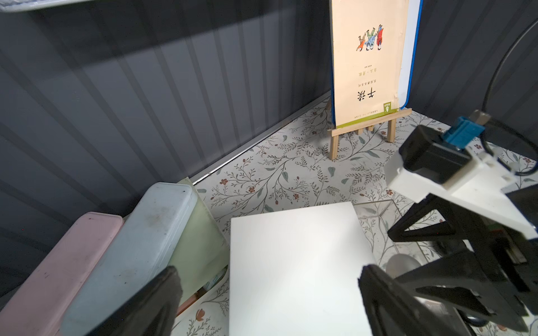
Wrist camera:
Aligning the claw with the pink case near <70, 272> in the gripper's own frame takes 26.4 cm left and 14.1 cm down.
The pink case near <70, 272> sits 31.6 cm from the gripper's fingertips.
